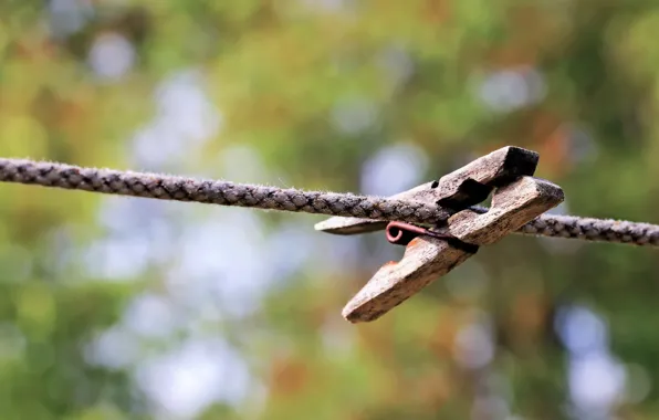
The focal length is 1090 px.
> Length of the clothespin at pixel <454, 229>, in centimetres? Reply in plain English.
I'd say 6.8cm.
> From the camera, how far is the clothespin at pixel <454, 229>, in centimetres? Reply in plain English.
The camera is 30.3cm from the clothespin at pixel <454, 229>.
